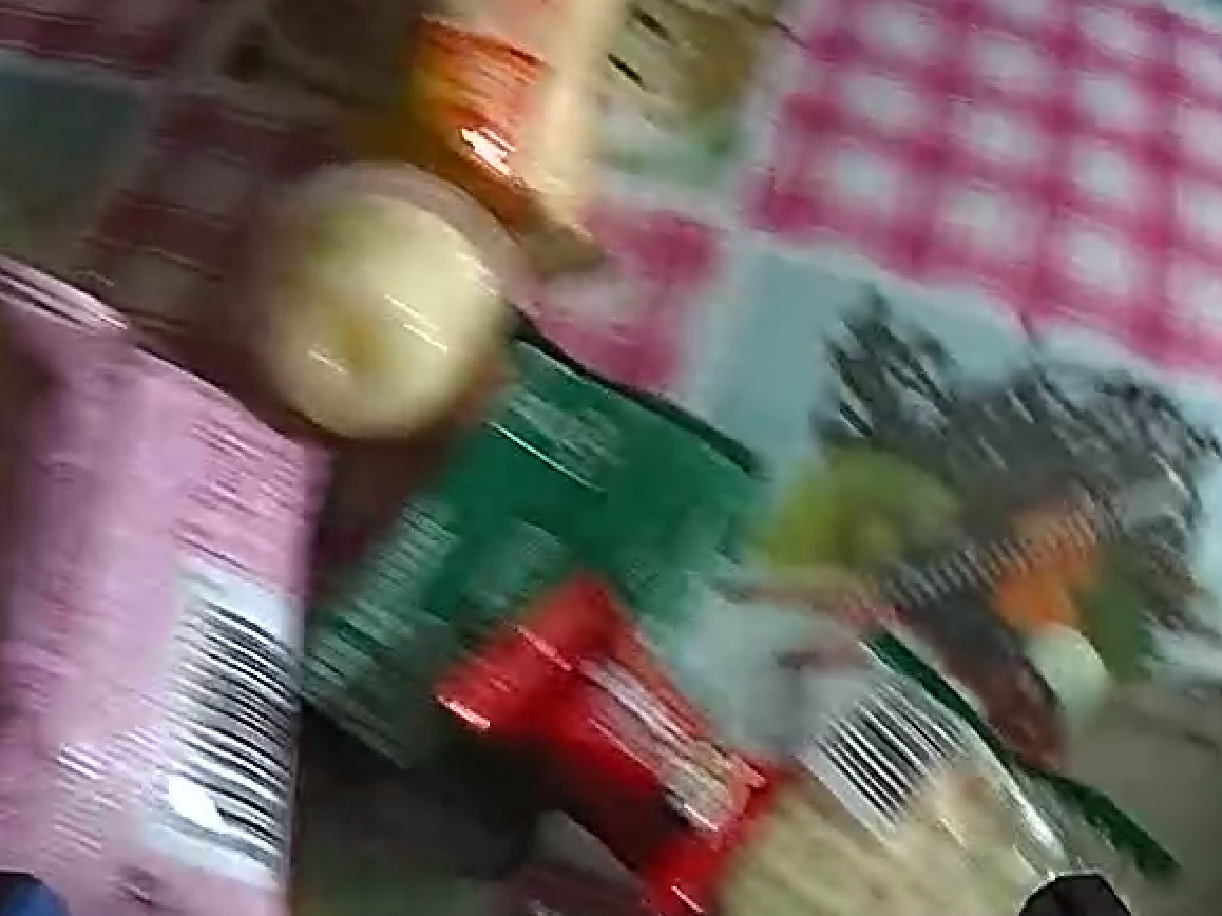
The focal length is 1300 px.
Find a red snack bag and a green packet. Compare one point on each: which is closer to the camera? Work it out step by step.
Red snack bag: at (568, 693), depth ≈ 16.3 cm
Green packet: at (581, 473), depth ≈ 19.1 cm
Comparison: 16.3 < 19.1
Answer: red snack bag
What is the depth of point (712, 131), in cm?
25.4
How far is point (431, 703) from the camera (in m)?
0.17
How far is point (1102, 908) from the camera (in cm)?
9.6
